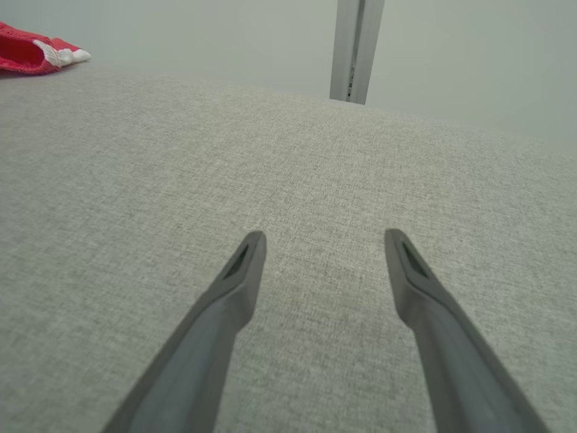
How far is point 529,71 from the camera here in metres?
0.447

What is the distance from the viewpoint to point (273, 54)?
590 mm

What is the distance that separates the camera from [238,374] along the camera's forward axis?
9.7 cm

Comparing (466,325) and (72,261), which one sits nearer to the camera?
(466,325)

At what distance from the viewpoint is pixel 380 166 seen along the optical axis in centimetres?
18.8

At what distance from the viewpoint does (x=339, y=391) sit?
0.304ft

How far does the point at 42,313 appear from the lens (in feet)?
0.371

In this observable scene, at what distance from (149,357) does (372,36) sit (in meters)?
0.578

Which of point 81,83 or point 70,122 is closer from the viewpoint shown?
point 70,122

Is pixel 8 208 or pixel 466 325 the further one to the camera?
pixel 8 208

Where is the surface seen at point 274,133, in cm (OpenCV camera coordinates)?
(-1.0, -6.1, 21.7)

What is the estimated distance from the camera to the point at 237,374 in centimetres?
9.7

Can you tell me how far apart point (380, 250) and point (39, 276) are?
5.62 inches

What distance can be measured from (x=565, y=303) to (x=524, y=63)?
1.684 feet

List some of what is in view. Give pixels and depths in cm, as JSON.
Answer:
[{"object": "grey metal post", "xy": [356, 48], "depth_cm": 53.3}]

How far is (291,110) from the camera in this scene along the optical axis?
0.833 feet

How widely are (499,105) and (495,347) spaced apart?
554mm

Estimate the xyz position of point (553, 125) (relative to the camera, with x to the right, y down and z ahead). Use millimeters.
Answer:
(472, -163, 478)
